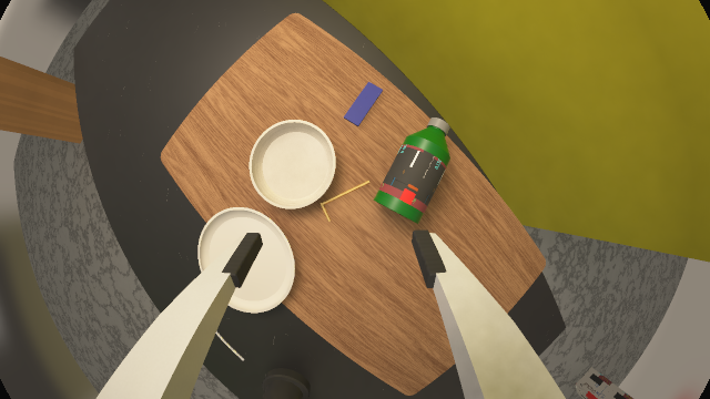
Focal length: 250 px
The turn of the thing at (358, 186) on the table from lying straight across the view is 26°.
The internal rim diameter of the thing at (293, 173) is 4.7 inches.
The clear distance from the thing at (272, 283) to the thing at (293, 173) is 0.8 inches.
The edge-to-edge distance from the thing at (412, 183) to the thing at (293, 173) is 2.4 inches.
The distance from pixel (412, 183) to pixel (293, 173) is 6.7 inches.
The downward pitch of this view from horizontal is 89°.
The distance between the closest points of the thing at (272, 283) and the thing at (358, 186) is 2.5 inches.
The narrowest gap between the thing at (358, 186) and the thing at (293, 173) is 0.4 inches.
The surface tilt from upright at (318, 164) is 90°.
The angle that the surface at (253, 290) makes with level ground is 0°.
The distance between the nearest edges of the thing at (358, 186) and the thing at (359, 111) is 3.2 inches.
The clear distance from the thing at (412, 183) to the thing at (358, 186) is 0.9 inches.
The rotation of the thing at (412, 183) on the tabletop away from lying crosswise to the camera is 62°.
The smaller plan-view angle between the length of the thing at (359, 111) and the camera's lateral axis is 58°.
